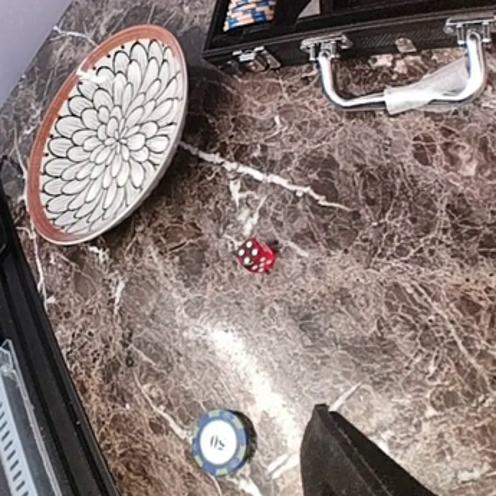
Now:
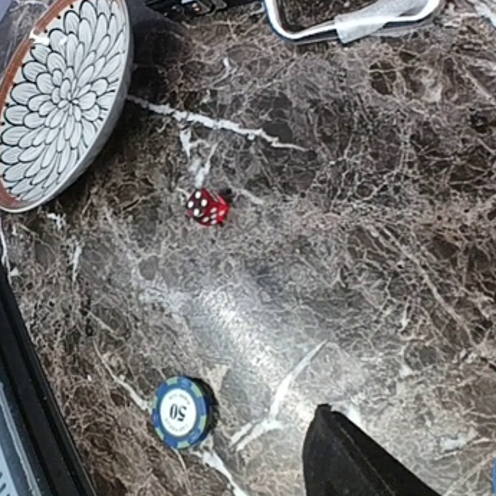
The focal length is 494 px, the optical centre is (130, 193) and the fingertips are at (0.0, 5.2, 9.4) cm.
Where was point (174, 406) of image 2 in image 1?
[215, 436]
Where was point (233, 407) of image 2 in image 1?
[271, 439]
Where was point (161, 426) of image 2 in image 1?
[201, 454]
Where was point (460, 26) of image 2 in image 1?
out of view
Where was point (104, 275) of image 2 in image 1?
[147, 310]
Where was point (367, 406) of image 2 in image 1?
[395, 441]
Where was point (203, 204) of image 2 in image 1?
[253, 253]
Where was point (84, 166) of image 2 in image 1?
[135, 206]
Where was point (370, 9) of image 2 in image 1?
[417, 85]
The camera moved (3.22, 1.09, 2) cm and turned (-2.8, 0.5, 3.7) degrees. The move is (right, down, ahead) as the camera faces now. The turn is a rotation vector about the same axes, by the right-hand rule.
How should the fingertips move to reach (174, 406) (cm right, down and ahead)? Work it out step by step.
Same point in image 1: (215, 436)
Lens distortion: too large to triangulate
Depth by eye ≈ 25.0 cm
Right of the camera ≈ 2.4 cm
Down from the camera ≈ 11.5 cm
From the fingertips = (right, down, depth) - fingertips = (2.4, 11.5, 25.0) - (0.0, 5.2, 9.4) = (2.4, 6.3, 15.6) cm
Is that point where the fingertips would close? no
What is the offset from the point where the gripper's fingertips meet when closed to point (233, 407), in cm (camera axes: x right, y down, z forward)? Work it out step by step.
Same point in image 1: (271, 439)
Lens distortion: too large to triangulate
Depth by eye ≈ 23.0 cm
Right of the camera ≈ 5.2 cm
Down from the camera ≈ 10.8 cm
From the fingertips = (right, down, depth) - fingertips = (5.2, 10.8, 23.0) - (0.0, 5.2, 9.4) = (5.2, 5.6, 13.6) cm
Is that point where the fingertips would close? no
